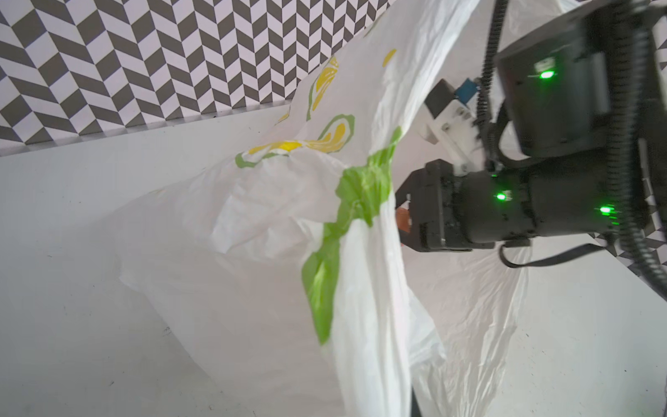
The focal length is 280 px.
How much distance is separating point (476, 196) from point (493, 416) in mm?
232

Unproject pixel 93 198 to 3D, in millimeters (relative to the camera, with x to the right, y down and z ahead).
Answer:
(-263, -9, 364)

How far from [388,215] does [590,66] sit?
133 mm

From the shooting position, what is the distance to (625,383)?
0.953ft

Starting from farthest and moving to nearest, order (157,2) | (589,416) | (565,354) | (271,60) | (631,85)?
(271,60)
(157,2)
(565,354)
(589,416)
(631,85)

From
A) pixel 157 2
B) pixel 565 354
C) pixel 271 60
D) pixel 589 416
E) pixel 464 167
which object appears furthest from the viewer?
pixel 271 60

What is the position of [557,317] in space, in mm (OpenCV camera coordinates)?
(314, 142, 340)

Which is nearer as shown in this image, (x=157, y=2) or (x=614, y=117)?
(x=614, y=117)

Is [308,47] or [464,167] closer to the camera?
[464,167]

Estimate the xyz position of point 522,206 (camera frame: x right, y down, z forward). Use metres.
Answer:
(0.131, -0.002, 0.174)

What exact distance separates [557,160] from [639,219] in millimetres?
51

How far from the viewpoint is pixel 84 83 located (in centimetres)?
40.0

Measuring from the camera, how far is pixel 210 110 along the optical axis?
49.8cm

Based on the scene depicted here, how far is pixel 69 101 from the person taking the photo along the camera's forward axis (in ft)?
1.323

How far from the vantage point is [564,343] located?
318mm

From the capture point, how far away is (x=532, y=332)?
32.3 cm

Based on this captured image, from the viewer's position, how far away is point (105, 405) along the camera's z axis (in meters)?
0.251

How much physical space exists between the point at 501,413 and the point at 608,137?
0.926 feet

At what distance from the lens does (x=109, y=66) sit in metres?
0.400

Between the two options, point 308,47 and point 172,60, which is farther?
point 308,47

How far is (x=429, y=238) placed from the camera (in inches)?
8.39

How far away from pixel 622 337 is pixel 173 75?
72.8cm

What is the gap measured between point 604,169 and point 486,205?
0.071m
